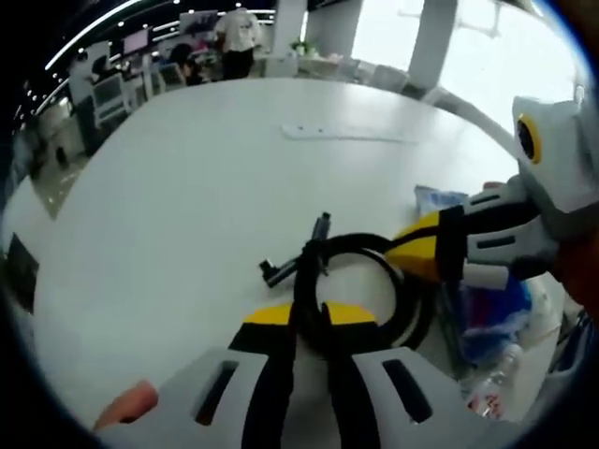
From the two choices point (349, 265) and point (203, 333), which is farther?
point (349, 265)

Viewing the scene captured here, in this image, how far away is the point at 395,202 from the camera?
0.217 meters

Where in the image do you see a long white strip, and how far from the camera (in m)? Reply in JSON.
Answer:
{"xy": [351, 136], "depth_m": 0.319}

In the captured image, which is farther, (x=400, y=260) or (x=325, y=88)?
(x=325, y=88)

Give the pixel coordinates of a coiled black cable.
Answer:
(371, 271)

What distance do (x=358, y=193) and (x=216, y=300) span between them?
0.179 metres

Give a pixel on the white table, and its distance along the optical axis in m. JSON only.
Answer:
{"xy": [187, 187], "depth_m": 0.193}

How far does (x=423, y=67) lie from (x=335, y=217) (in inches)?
123.04

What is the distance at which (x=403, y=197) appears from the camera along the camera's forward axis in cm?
22.6

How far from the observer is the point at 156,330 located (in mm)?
96

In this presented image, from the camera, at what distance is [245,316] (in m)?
0.119

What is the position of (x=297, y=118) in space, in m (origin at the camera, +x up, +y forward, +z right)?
(0.193, 0.348, -0.020)

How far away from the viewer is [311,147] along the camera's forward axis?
27.5cm

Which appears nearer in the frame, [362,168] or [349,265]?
[349,265]

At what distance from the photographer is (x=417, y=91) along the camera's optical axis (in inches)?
69.48

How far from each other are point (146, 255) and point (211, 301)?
0.264 feet

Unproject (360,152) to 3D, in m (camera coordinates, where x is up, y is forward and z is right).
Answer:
(0.101, 0.285, 0.081)

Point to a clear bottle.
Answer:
(491, 379)

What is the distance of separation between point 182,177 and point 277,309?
0.200 meters

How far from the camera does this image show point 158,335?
9.4cm

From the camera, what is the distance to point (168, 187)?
0.189 m
